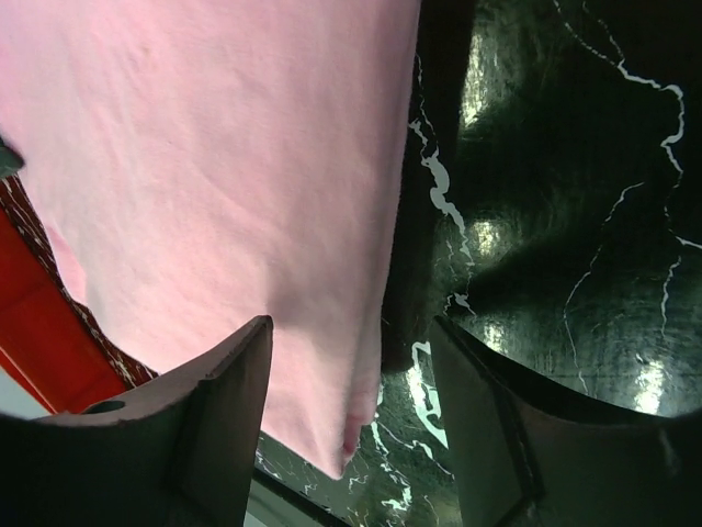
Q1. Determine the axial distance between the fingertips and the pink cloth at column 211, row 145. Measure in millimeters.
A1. 36

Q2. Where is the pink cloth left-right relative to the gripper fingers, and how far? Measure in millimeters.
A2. 44 to the left

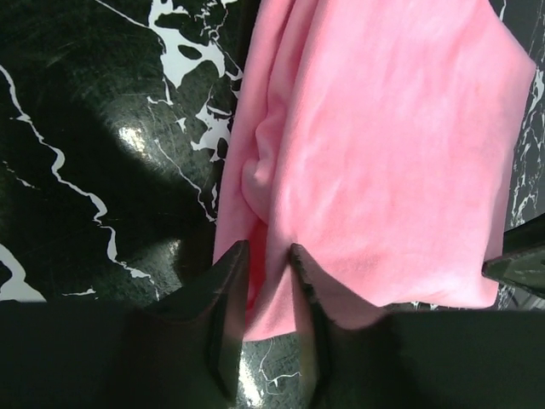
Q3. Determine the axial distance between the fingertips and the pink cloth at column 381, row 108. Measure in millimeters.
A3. 75

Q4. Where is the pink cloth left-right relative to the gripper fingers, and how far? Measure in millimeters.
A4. 59 to the right

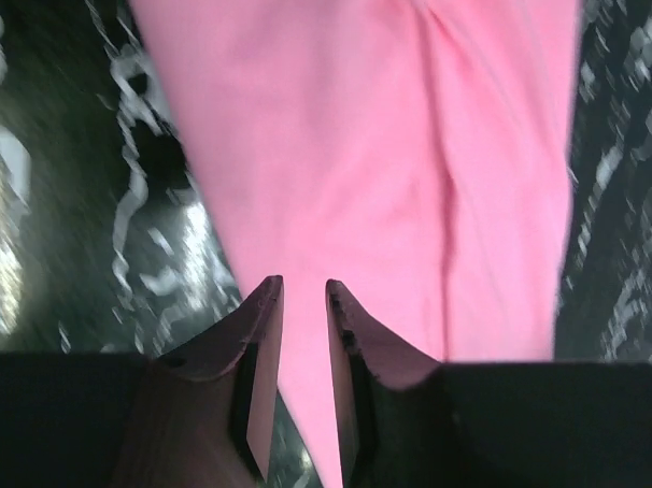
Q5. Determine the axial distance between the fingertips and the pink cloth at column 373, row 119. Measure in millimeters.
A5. 94

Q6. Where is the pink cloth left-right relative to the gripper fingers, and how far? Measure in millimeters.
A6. 33 to the right

